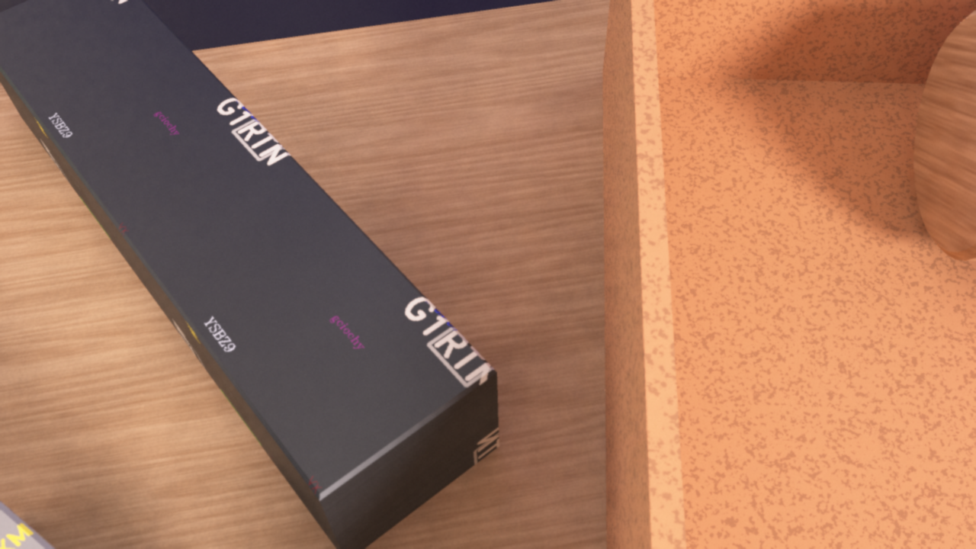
Point (174,92) is at a depth of 9.6 in.
The Euclidean distance from point (17,59) to point (173,4) measures 3.2 in.
Looking through the camera, point (877,445) is about 8.5 in away.
In the real scene, point (264,520) and point (725,325) are separated by 4.8 in, point to point.
A string stretched from point (877,445) to point (174,92) would measure 7.8 in.
Point (17,59) sits 9.9 in from the camera.
Point (706,66) sits 11.3 in from the camera.
The scene depth at point (173,4) is 12.7 in.
